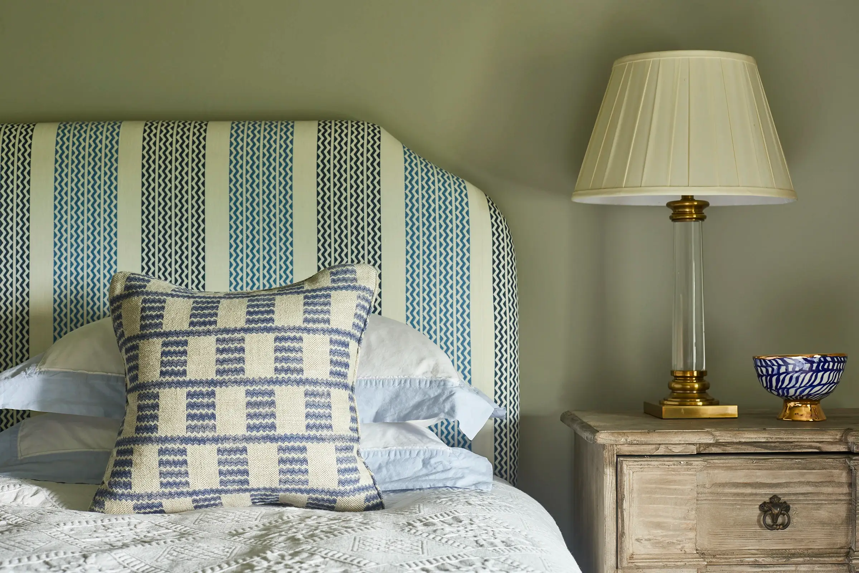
The breadth of the checked cushion is about 0.4 meters.
In the comparison of the glass lamp column and the table lamp, the larger is the table lamp.
The breadth of the table lamp is about 0.4 meters.
